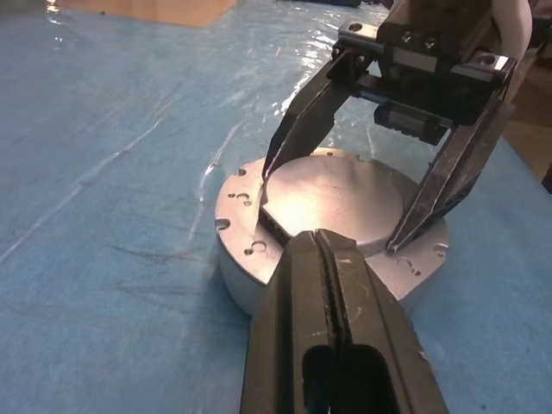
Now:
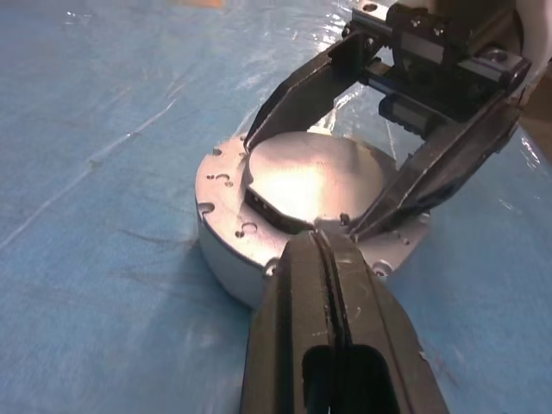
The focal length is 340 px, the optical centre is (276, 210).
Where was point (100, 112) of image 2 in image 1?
[89, 133]
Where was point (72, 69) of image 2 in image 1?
[61, 92]
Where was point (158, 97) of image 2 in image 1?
[145, 116]
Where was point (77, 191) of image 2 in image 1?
[67, 210]
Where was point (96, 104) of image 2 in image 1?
[84, 126]
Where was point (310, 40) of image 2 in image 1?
[292, 56]
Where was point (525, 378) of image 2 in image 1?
[502, 369]
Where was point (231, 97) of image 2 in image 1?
[216, 113]
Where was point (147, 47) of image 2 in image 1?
[134, 68]
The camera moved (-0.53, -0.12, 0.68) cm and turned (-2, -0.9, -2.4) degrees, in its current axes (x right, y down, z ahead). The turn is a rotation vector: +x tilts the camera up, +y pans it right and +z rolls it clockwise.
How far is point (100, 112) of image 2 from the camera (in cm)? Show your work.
Same point in image 1: (89, 133)
Lens distortion: small
Corrected for the turn = (89, 133) rotated by (2, 0.9, 2.4) degrees = (98, 113)
Shift in x = 98 - 100 = -2 px, too small to triangulate
Depth ≈ 23.1 cm
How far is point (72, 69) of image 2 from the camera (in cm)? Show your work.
Same point in image 1: (61, 92)
Lens distortion: small
Corrected for the turn = (61, 92) rotated by (2, 0.9, 2.4) degrees = (71, 71)
Shift in y = 71 - 69 = 2 px, too small to triangulate
Depth ≈ 27.6 cm
